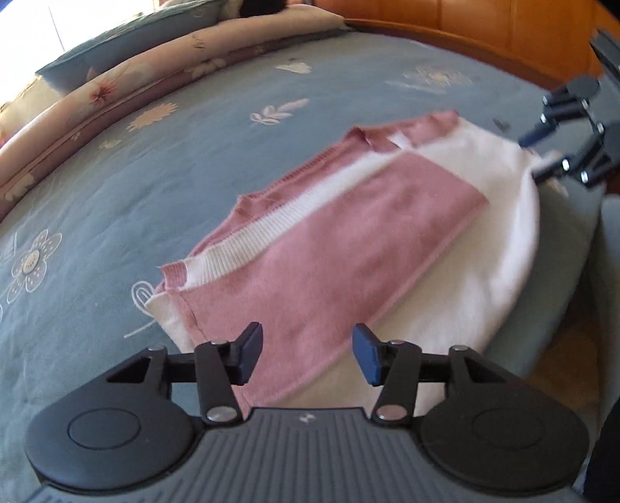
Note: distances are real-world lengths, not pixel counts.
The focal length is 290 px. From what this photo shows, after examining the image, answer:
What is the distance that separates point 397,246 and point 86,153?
813 mm

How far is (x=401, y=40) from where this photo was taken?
30.45 inches

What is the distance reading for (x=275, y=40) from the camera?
81.4 centimetres

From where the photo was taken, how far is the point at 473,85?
49.8 cm

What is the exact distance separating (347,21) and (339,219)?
1.183 m

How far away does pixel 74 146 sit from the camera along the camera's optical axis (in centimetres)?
60.6

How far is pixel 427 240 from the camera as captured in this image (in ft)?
0.802

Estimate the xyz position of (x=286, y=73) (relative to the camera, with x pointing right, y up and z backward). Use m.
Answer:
(-0.052, 0.477, -0.622)

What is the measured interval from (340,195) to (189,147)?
0.318 m

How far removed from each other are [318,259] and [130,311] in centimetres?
20.5

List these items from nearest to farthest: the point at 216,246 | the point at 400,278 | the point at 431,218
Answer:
the point at 400,278 < the point at 431,218 < the point at 216,246

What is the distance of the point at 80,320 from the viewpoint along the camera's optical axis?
26.2cm

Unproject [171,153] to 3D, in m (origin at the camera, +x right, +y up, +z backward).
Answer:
(-0.242, 0.192, -0.450)

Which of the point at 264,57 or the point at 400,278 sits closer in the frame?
the point at 400,278

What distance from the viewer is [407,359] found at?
0.087 meters

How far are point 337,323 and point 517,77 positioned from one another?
906mm

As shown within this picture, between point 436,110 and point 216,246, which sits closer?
point 216,246

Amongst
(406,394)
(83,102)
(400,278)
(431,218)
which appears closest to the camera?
(406,394)

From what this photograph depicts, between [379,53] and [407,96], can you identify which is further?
[379,53]

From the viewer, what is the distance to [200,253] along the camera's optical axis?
284mm

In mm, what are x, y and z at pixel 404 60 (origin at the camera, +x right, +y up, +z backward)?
(270, 556, -623)

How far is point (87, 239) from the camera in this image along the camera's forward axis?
0.347 meters

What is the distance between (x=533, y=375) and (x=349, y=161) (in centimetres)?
31.7
